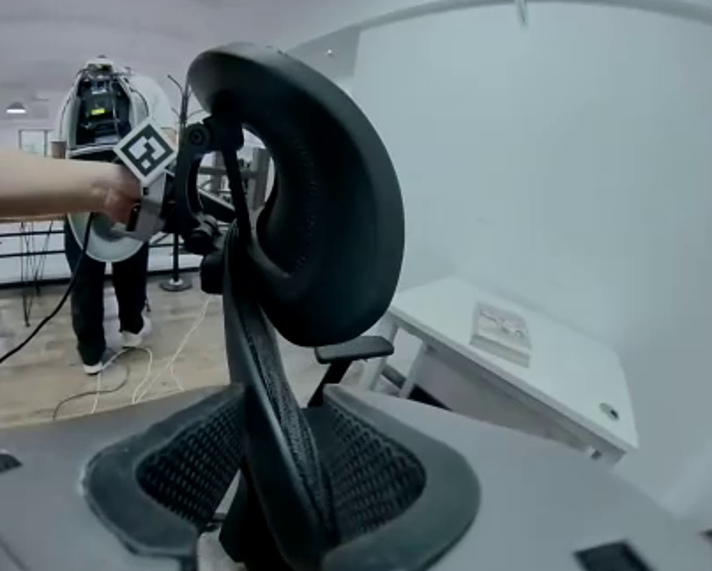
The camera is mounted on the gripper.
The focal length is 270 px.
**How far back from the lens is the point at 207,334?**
162.5 cm.

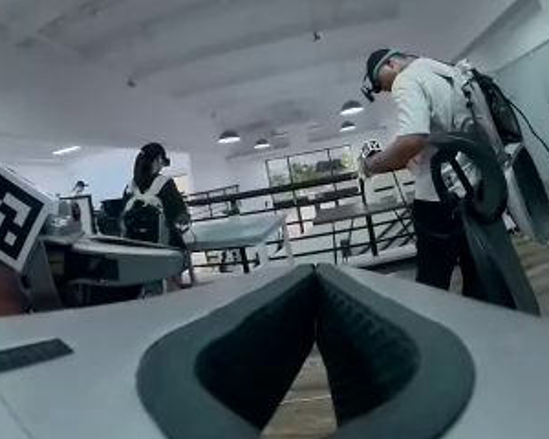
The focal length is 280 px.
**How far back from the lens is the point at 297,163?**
471.8 cm.

